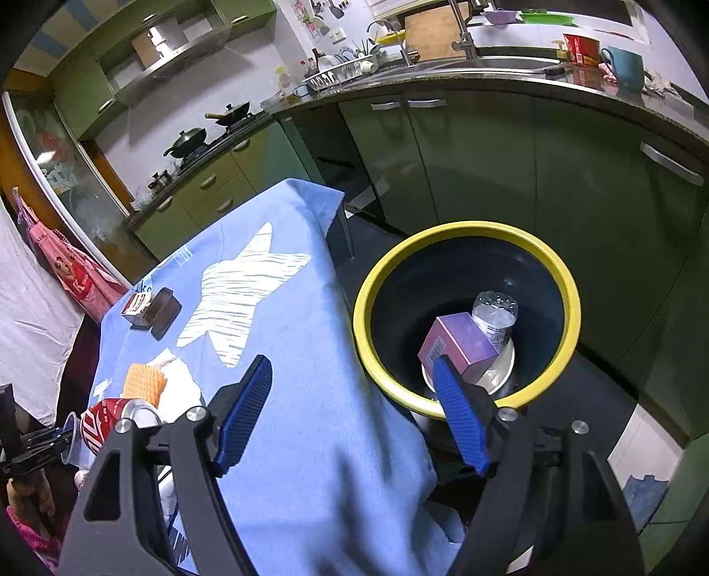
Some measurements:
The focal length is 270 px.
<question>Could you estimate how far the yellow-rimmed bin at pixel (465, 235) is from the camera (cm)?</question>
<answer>Looks like 31.6 centimeters.</answer>
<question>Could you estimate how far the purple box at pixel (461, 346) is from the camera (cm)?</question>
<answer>Looks like 29.5 centimeters.</answer>
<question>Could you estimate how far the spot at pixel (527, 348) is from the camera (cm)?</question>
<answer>Looks like 29.4 centimeters.</answer>
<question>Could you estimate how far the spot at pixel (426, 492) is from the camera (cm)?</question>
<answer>Looks like 15.2 centimeters.</answer>
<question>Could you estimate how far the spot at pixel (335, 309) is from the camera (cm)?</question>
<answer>Looks like 24.9 centimeters.</answer>
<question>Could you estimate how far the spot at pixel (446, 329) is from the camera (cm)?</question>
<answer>Looks like 31.1 centimeters.</answer>
